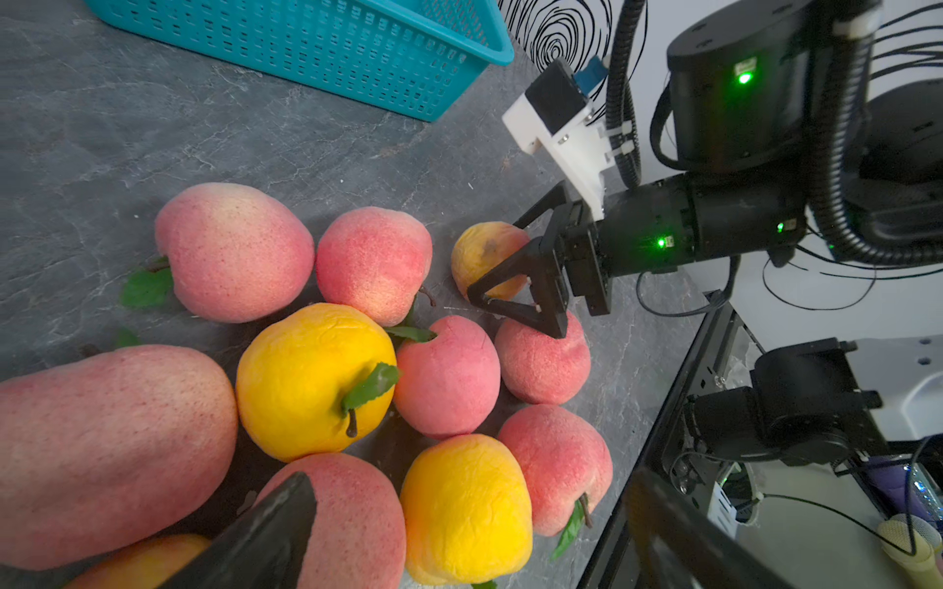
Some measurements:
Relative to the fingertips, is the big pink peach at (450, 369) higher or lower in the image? The big pink peach at (450, 369) is higher in the image.
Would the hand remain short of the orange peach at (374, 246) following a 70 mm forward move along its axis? Yes.
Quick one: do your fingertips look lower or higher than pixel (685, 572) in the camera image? In the camera image, the fingertips appear higher than pixel (685, 572).
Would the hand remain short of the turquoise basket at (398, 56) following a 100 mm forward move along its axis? Yes.
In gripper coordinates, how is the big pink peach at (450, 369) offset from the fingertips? Go 11 mm left, 34 mm down and 92 mm forward.
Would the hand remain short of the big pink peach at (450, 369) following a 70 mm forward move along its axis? Yes.
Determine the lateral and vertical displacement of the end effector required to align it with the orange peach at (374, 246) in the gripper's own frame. Translate 56 mm left and 25 mm up.
